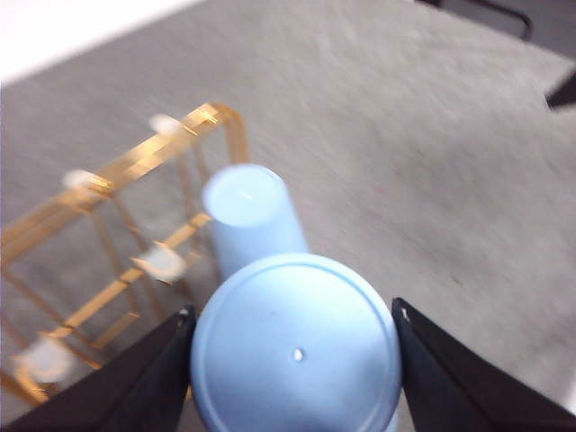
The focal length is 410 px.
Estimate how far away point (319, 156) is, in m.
0.529
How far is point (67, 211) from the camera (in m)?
0.235
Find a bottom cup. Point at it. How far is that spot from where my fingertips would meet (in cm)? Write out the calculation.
Where the fingertips would meet: at (298, 314), depth ≈ 12.3 cm
Bottom cup: at (252, 211), depth ≈ 28.1 cm
Forward = object depth - fingertip depth = 28.1 - 12.3 = 15.8 cm
Right of the fingertips ≈ -3.0 cm
Down from the fingertips ≈ -3.3 cm
Distance = sqrt(forward^2 + right^2 + down^2) = sqrt(15.8^2 + (-3.0)^2 + (-3.3)^2) = 16.4 cm
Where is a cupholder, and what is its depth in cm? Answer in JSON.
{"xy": [117, 171], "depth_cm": 25.6}
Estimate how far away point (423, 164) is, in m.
0.526
